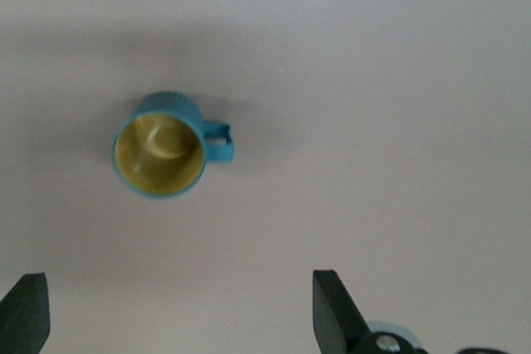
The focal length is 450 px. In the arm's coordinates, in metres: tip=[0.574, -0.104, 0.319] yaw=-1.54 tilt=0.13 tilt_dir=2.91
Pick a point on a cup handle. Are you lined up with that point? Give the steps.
Cup handle: pixel (219, 151)
Spot straight below the gripper: (207, 99)
Offset right in the picture ≈ 0.013 m
Offset up in the picture ≈ -0.041 m
Picture right, in the arm's axes = (cos(yaw), sin(yaw)) = (cos(-1.54), sin(-1.54)) = (0.031, -1.000)
Picture up, in the arm's axes = (-sin(yaw), cos(yaw)) = (1.000, 0.031)
Move = offset right × picture right + offset up × picture up = 0.013 × (0.031, -1.000) + (-0.041) × (1.000, 0.031) = (-0.041, -0.014) m
Goal = tip + move = (0.574, -0.104) + (-0.041, -0.014) = (0.533, -0.118) m
Length of the move = √((-0.041)² + (-0.014)²) = 0.043 m
Lined up (within 0.02 m)? 0.043 ≥ 0.02, so no
